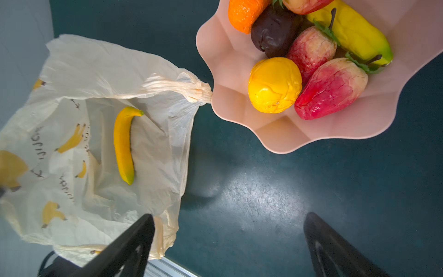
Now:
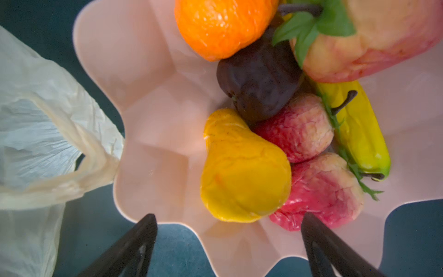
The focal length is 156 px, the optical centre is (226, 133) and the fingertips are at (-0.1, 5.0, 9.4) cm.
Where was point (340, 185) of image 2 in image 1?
[337, 69]
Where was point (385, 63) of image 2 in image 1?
out of view
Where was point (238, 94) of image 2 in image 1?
[261, 40]
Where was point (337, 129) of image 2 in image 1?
[335, 39]
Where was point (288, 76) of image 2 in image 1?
[286, 19]
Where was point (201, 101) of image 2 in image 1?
[248, 61]
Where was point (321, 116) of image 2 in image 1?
[315, 34]
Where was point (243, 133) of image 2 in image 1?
[267, 60]
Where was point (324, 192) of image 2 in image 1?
[326, 77]
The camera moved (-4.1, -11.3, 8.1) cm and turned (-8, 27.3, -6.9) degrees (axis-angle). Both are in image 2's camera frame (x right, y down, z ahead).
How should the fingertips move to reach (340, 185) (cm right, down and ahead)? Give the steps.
In image 1: (337, 69)
Lens distortion: small
With the camera's turn undone = (337, 69) rotated by (8, -27.3, 6.9) degrees = (258, 65)
Shift in y = 65 - 185 = -120 px
Pixels from centre = 65 - 133 = -68 px
Depth = (focal length × move down - pixels from centre × move ahead) / shift = (156 × (-11.3) - (-68) × 8.1) / (-120) = (-1762.8 - (-550.8)) / (-120) = -1212 / (-120) = 10.1 cm
Right of the camera ≈ 7.4 cm
Down from the camera ≈ 3.2 cm
From the fingertips = (right, down, depth) - fingertips = (7.4, 3.2, 10.1) - (-0.1, 5.0, 9.4) = (7.5, -1.8, 0.7) cm
Between the fingers? no
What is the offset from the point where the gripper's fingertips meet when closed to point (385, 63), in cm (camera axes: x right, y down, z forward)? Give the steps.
In image 1: out of view, so can't triangulate
Depth ≈ 7.9 cm
Right of the camera ≈ 8.1 cm
Down from the camera ≈ -3.3 cm
From the fingertips = (right, down, depth) - fingertips = (8.1, -3.3, 7.9) - (-0.1, 5.0, 9.4) = (8.2, -8.3, -1.5) cm
Between the fingers? no
